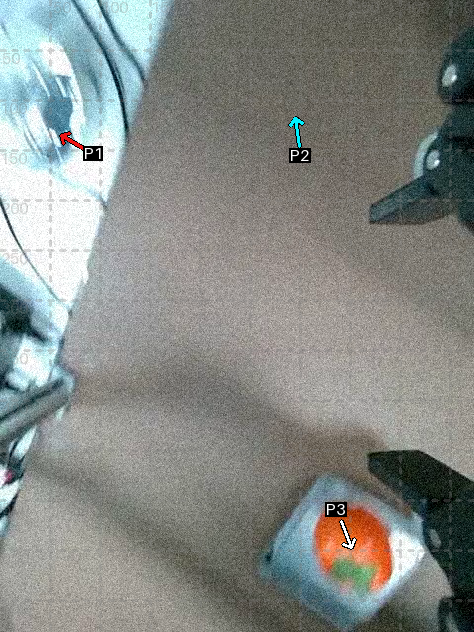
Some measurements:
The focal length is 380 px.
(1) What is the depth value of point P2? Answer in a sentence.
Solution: The depth is 37.6 centimeters.
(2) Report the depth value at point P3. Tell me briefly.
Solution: Close to 40.9 centimeters.
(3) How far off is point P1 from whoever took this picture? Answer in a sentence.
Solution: The depth is 44.1 centimeters.
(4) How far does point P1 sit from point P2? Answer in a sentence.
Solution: They're about 27.1 centimeters apart.
